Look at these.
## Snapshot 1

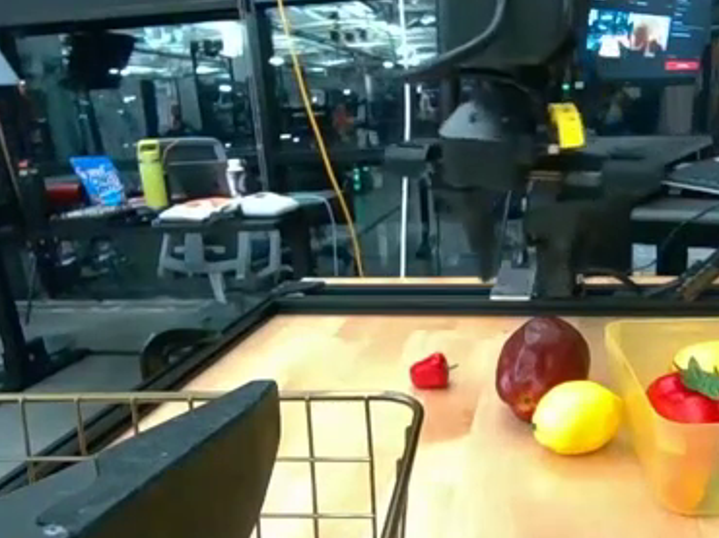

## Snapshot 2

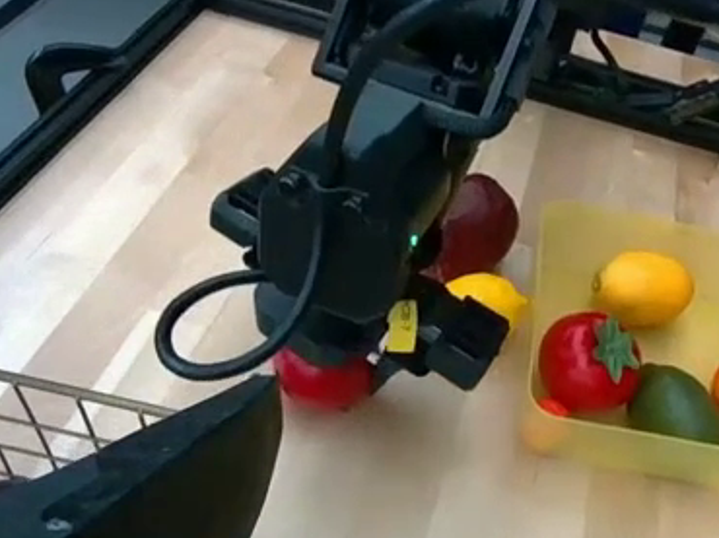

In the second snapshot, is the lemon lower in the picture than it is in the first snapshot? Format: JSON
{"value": "no"}

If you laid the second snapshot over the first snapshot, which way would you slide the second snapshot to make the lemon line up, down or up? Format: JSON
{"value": "down"}

